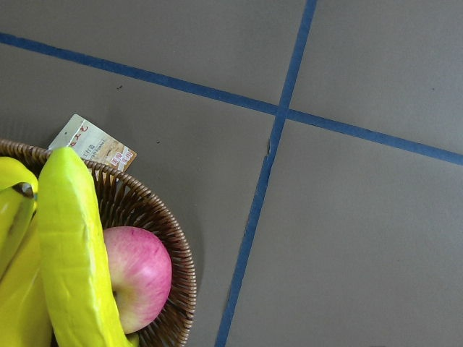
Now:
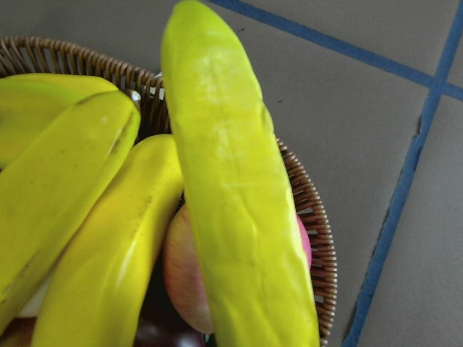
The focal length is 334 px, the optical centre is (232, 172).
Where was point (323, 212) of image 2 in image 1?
[182, 235]
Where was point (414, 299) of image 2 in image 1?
[272, 278]
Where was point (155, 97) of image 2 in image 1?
hidden
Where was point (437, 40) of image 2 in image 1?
[279, 74]
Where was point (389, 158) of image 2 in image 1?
[247, 176]
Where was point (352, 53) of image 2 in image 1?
[211, 95]
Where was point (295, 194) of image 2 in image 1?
[163, 223]
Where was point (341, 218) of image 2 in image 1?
[214, 227]
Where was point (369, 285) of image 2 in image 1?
[238, 272]
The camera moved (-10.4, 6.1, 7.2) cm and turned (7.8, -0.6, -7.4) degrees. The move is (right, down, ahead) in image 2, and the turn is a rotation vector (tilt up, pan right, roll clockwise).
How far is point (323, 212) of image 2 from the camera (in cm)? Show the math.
Match in image 1: (182, 235)
Lens distortion: small
Without the rotation = (182, 235) rotated by (-7.8, 0.6, 7.4) degrees = (173, 276)
Parallax in x = 173 - 323 = -150 px
Pixels from centre = 173 - 232 = -59 px
Depth = (focal length · move right - pixels from centre · move ahead) / parallax = (334 · (-10.4) - (-59) · 7.2) / (-150) = (-3473.6 - (-424.8)) / (-150) = -3048.8 / (-150) = 20.3 cm
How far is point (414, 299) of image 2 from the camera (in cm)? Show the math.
Match in image 1: (272, 278)
Lens distortion: small
Without the rotation = (272, 278) rotated by (-7.8, 0.6, 7.4) degrees = (260, 336)
Parallax in x = 260 - 414 = -154 px
Pixels from centre = 260 - 232 = 28 px
Depth = (focal length · move right - pixels from centre · move ahead) / parallax = (334 · (-10.4) - 28 · 7.2) / (-154) = (-3473.6 - 201.6) / (-154) = -3675.2 / (-154) = 23.9 cm
